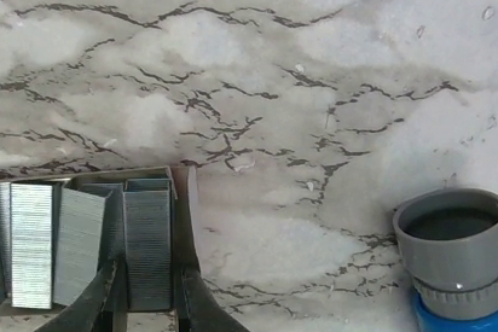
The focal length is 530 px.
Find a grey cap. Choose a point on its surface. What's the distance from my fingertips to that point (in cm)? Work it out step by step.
Where the fingertips would meet: pixel (154, 272), depth ~ 14.9 cm
Grey cap: pixel (453, 227), depth ~ 14.5 cm
Forward = object depth - fingertip depth = 14.5 - 14.9 = -0.4 cm
Right of the fingertips ~ 8.3 cm
Down from the fingertips ~ -1.3 cm
Total distance = sqrt(forward**2 + right**2 + down**2) = sqrt((-0.4)**2 + 8.3**2 + (-1.3)**2) = 8.4 cm
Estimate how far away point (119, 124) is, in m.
0.149
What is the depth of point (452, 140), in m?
0.155
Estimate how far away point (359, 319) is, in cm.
17.7
